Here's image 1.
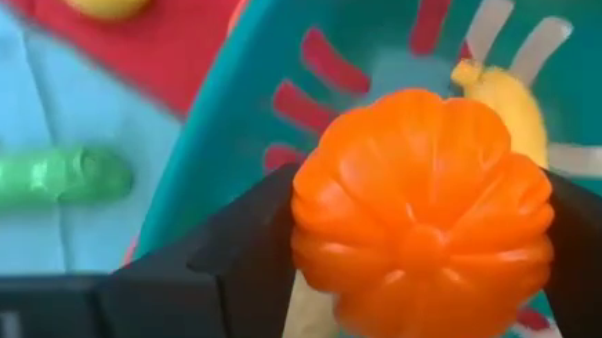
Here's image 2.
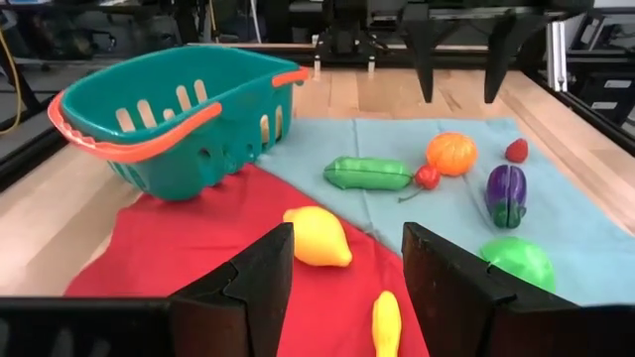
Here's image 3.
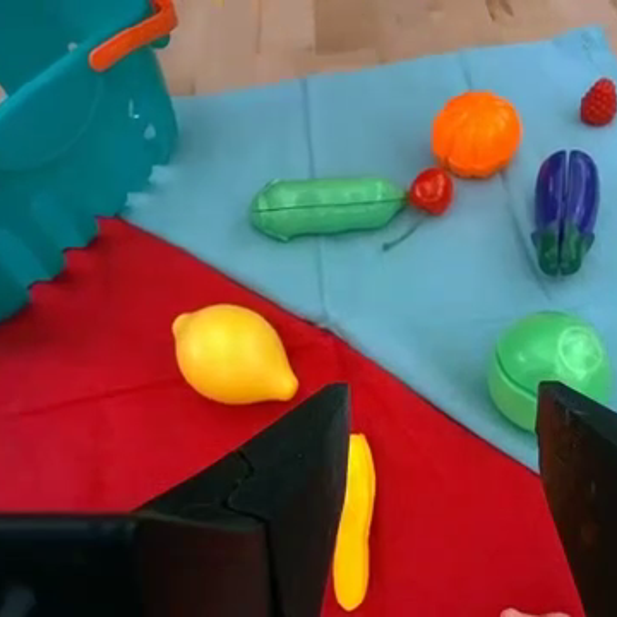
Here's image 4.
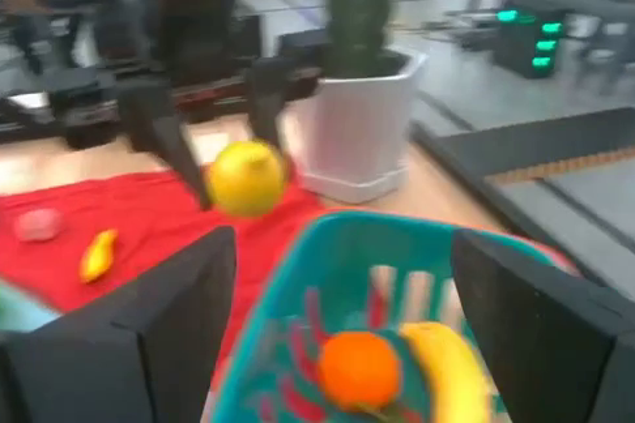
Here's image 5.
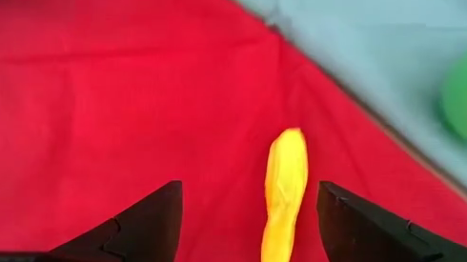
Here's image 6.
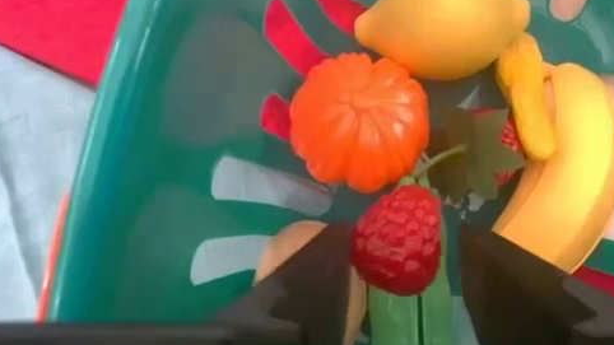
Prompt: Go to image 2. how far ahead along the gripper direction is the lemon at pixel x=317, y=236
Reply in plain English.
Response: The lemon at pixel x=317, y=236 is 11.2 centimetres ahead.

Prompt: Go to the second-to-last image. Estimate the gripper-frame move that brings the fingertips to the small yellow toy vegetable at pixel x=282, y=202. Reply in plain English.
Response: 1.9 centimetres to the right, 1.4 centimetres down and 1.9 centimetres forward to get there.

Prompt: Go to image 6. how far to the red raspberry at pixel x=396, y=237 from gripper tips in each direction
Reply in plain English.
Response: 0.2 centimetres to the left, 0.8 centimetres up and 0.9 centimetres back in the hand's frame.

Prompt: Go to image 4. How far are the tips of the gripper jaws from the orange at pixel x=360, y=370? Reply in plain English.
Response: Approximately 18.6 centimetres.

